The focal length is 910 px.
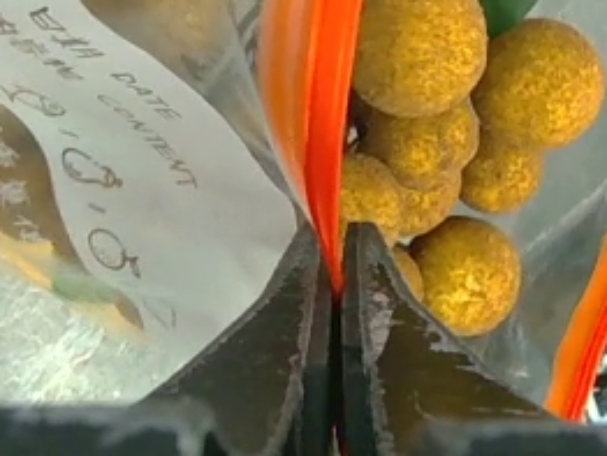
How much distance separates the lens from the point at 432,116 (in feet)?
0.553

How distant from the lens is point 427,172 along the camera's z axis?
172 mm

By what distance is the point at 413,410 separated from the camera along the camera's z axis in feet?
0.253

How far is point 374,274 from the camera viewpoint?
117 millimetres

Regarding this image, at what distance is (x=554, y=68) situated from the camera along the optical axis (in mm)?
181

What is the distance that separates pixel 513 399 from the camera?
78 mm

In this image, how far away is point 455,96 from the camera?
0.161 m

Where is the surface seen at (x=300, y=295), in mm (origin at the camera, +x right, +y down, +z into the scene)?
(0, 8, 111)

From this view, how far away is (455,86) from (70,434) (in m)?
0.134

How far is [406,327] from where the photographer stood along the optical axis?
0.326ft

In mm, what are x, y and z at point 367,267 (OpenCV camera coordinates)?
(8, 5, 120)

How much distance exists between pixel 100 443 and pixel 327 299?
77 millimetres

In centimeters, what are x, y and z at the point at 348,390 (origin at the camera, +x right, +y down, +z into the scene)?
(0.4, 1.5, 8.4)

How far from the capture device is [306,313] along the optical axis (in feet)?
0.342
